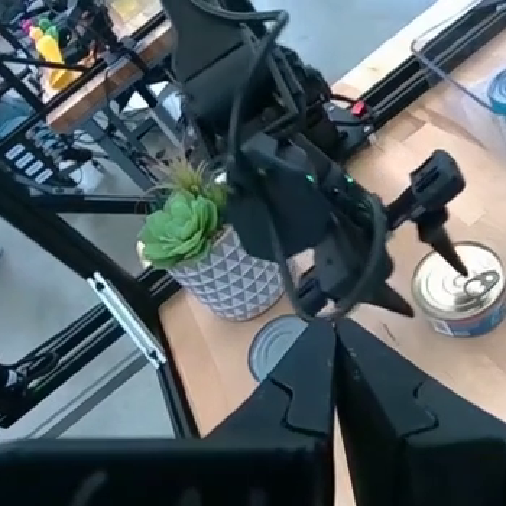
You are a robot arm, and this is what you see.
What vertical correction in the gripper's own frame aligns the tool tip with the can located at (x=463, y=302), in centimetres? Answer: Shift 13.1 centimetres down.
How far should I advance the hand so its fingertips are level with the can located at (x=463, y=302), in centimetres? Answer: I'd say 28.6 centimetres.
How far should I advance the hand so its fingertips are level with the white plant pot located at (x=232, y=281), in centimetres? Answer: I'd say 39.8 centimetres.
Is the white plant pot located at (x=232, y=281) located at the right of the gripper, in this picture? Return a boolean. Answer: false
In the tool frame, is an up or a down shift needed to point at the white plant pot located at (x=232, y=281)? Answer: It's down in the gripper's frame.
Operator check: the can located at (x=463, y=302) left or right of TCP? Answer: From what I can see, right.
